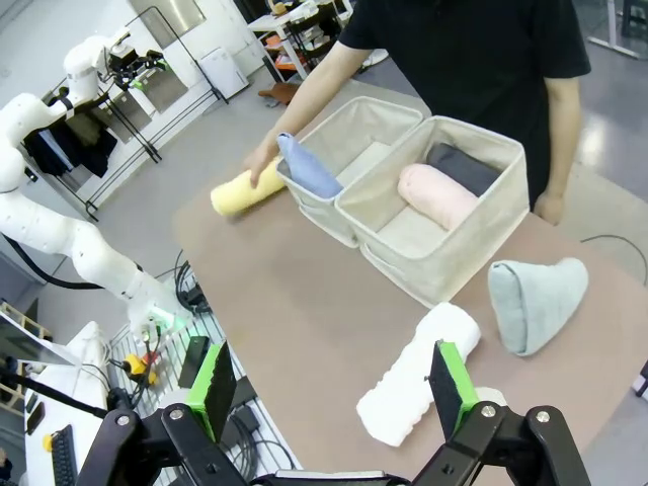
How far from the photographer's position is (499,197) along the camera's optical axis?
0.527 m

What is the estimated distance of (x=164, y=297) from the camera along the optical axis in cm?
102.6

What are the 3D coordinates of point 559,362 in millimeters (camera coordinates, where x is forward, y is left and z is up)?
(449, -347, -164)

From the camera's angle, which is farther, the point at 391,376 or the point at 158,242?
the point at 158,242

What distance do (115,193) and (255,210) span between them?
146.80 inches

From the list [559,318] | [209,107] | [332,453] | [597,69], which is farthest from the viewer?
[209,107]

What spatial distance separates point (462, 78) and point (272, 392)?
68.4 centimetres

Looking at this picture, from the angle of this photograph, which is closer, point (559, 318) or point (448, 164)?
point (559, 318)

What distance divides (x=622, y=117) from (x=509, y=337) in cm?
215.9

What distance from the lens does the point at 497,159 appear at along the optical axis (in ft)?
1.942

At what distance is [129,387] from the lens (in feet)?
3.100

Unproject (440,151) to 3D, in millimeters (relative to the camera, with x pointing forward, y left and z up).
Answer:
(673, -226, 196)

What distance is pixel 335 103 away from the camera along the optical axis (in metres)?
2.911

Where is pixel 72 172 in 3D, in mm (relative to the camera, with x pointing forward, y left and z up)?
(3366, 2813, 889)

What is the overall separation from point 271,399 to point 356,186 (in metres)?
0.410

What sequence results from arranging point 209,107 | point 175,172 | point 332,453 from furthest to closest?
point 209,107
point 175,172
point 332,453

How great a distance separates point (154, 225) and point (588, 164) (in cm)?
319.0

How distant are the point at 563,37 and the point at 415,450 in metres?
0.692

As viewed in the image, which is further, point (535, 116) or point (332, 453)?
point (535, 116)

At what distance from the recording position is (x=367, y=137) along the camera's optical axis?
2.900 ft

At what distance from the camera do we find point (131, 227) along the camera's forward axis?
3138 mm

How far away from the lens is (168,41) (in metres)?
3.318

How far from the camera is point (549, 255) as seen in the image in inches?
21.61
